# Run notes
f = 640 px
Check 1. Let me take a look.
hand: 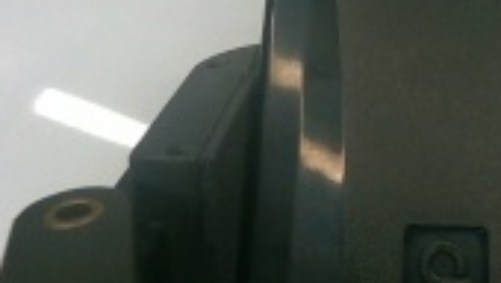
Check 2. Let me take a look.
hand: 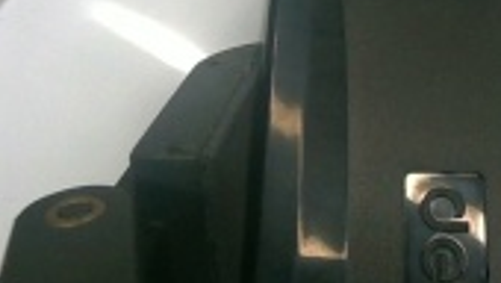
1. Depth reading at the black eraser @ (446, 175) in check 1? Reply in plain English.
That's 80 mm.
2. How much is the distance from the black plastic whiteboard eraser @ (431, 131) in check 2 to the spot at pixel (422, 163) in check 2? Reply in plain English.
I get 4 mm.
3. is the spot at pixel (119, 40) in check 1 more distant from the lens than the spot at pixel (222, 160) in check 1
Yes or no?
yes
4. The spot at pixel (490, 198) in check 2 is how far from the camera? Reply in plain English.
Approximately 76 mm.
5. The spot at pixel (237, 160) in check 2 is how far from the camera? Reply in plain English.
About 81 mm from the camera.
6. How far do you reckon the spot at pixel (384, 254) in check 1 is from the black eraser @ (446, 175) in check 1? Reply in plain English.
About 13 mm apart.
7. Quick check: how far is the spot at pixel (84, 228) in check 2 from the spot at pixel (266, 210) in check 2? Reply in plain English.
They're about 22 mm apart.
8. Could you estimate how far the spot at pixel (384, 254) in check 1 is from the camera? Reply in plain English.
Depth: 79 mm.
